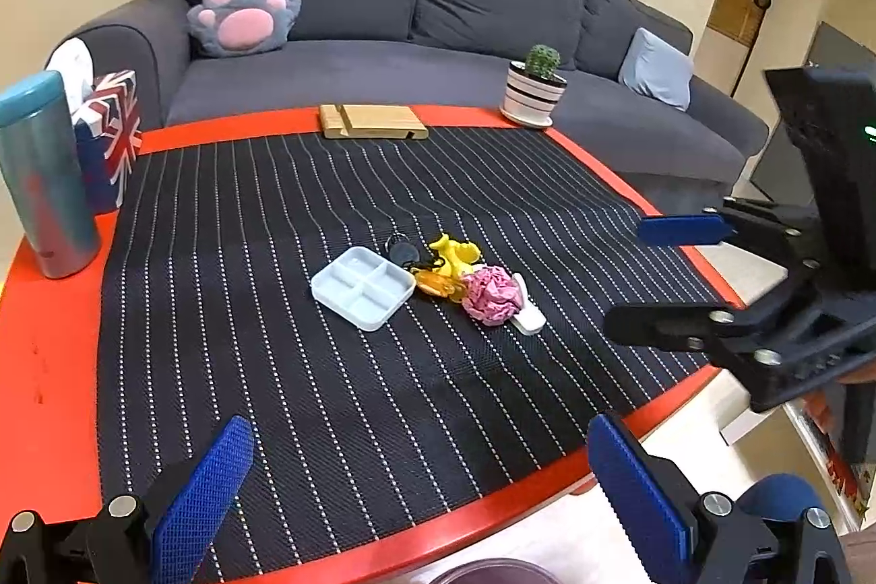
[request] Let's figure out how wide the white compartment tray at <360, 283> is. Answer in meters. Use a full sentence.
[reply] The white compartment tray at <360, 283> has a width of 0.058 m.
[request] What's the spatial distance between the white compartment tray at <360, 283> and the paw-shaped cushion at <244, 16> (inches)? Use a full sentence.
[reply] The straight-line distance between the white compartment tray at <360, 283> and the paw-shaped cushion at <244, 16> is 34.8 in.
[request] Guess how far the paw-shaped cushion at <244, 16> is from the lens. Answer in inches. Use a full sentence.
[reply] Relative to the camera, the paw-shaped cushion at <244, 16> sits at a depth of 29.0 in.
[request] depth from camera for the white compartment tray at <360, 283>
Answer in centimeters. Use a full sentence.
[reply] The camera sees the white compartment tray at <360, 283> at a depth of 28.0 cm.
